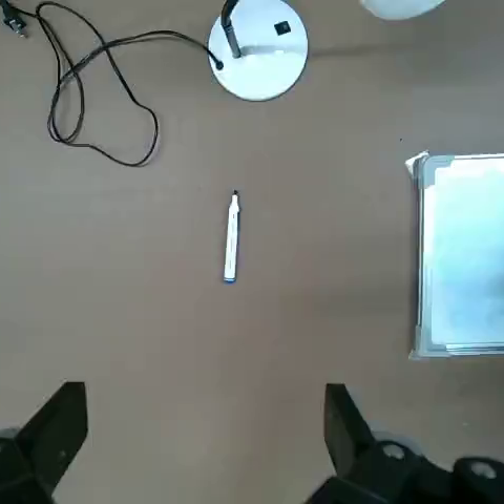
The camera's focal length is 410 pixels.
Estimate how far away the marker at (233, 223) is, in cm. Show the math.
Real span ~ 13.7 cm
Edge pixels: (229, 283), (236, 191)
Span in pixels = sqrt((236 - 229)**2 + (283 - 191)**2) = 92 px
Depth = focal length * real span / span in pixels = 410 * 13.7 / 92 = 61.1 cm
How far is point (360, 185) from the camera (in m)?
0.595
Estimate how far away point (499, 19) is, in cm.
56.0
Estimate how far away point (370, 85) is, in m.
0.578
